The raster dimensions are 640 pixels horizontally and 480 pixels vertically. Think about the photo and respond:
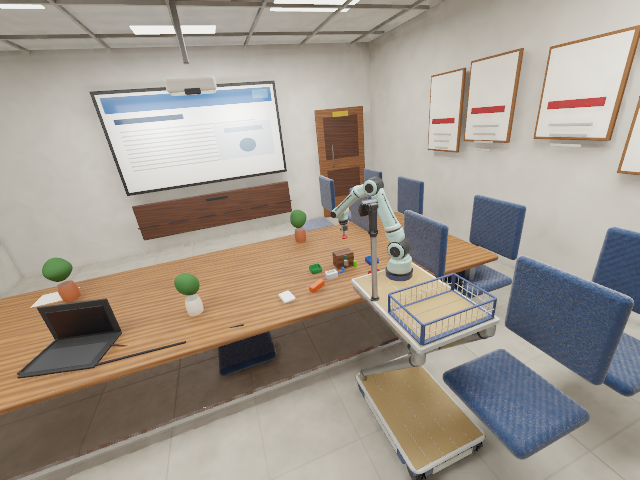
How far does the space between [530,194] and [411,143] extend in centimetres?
218.0

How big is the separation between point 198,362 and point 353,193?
83.03 inches

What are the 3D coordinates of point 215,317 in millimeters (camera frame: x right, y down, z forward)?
(-713, 529, 1962)

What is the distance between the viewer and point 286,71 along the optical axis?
199.92 inches

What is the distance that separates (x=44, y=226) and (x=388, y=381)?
567.5 cm

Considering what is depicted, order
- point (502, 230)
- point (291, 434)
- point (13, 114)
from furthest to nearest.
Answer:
point (13, 114) → point (502, 230) → point (291, 434)

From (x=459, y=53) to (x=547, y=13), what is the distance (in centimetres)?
105.4

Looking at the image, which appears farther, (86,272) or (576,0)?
(86,272)

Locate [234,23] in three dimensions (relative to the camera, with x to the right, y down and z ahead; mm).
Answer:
(-1104, -2796, 3713)

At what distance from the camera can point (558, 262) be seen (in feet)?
10.04

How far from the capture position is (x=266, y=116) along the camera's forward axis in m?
5.03

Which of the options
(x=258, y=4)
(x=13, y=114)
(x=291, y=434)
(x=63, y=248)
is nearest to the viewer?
(x=291, y=434)

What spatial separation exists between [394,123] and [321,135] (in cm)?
135.3

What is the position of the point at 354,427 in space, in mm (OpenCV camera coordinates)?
(234, 1274, 1953)

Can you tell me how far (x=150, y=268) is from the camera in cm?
279.1

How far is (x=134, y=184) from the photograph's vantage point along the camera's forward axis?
15.382 feet

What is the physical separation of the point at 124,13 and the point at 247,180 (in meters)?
2.81

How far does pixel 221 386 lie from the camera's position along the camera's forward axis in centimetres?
236.9

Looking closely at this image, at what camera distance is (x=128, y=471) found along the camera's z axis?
1833mm

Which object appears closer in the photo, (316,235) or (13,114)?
(316,235)

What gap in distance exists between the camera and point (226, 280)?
2425 mm

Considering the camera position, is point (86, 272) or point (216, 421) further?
point (86, 272)

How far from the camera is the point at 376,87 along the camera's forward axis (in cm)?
547.3
